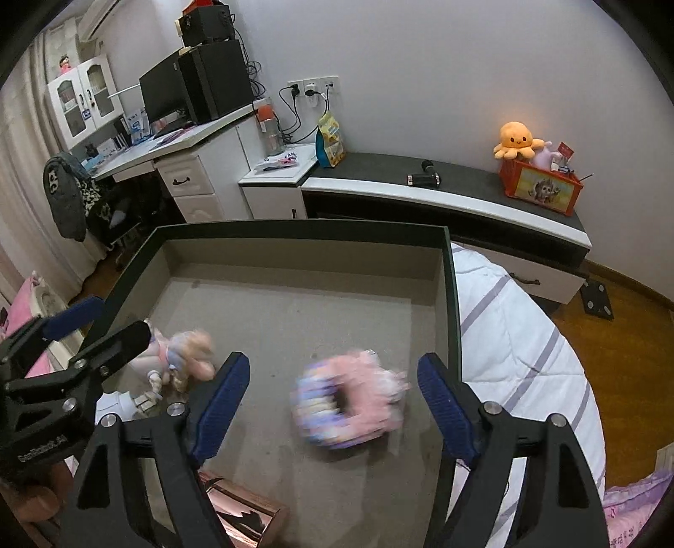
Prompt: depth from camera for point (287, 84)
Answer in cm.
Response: 92.0 centimeters

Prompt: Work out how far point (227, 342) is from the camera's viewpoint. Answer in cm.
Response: 19.3 centimeters

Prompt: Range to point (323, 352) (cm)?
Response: 17.8 centimeters

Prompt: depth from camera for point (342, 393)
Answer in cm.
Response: 13.3 centimeters

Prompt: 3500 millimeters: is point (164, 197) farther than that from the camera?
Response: No

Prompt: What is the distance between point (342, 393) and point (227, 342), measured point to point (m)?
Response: 0.108 meters

